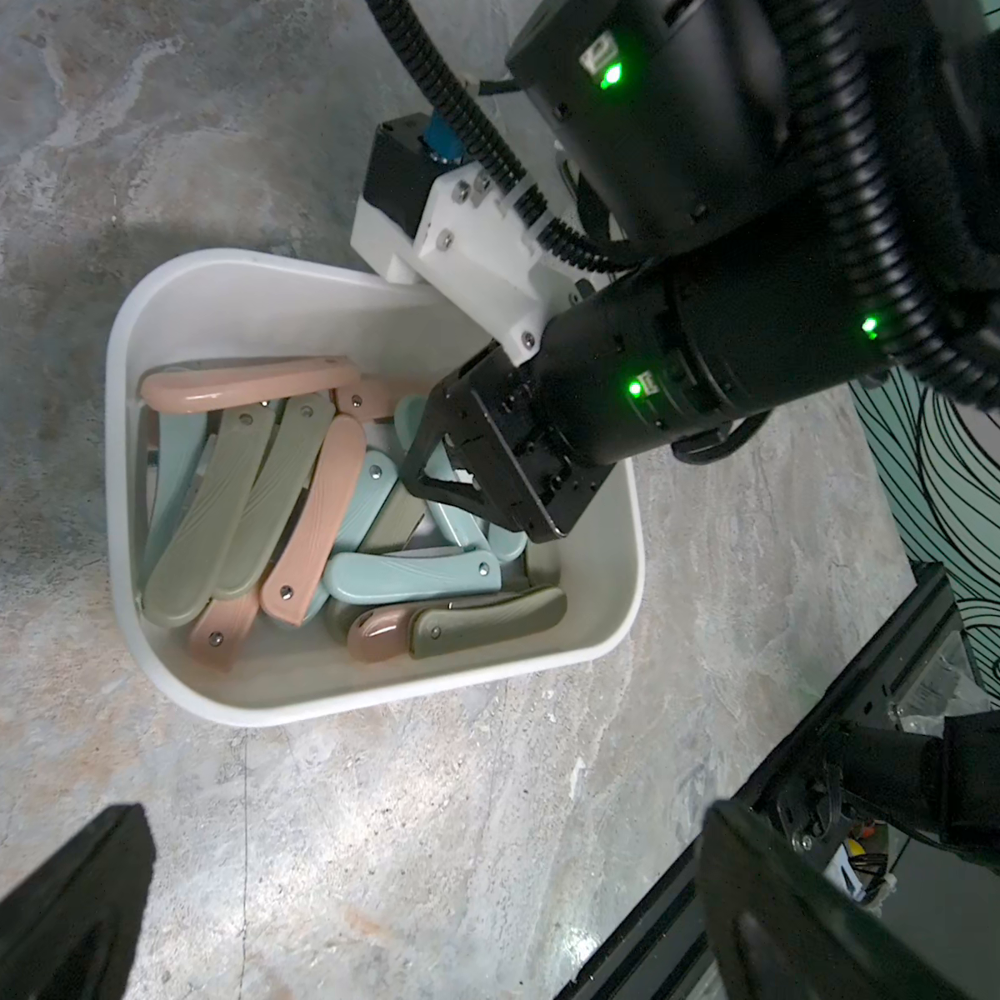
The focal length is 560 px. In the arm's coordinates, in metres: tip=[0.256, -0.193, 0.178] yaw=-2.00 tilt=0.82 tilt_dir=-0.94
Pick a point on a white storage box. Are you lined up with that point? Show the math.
White storage box: pixel (114, 484)
Spot straight below the gripper: (232, 719)
Error right in the image ~ -0.053 m
Error up in the image ~ 0.076 m
Image right, in the arm's axes = (cos(yaw), sin(yaw)) = (cos(-2.00), sin(-2.00)) = (-0.416, -0.909)
Image up, in the arm's axes = (-sin(yaw), cos(yaw)) = (0.909, -0.416)
Move = error right * image right + error up * image up = -0.053 * (-0.416, -0.909) + 0.076 * (0.909, -0.416) = (0.091, 0.017) m
New position = tip + move = (0.256, -0.193) + (0.091, 0.017) = (0.347, -0.176) m
Length of the move = sqrt(0.091**2 + 0.017**2) = 0.093 m
Lined up (within 0.02 m)? 0.093 >= 0.02, so no
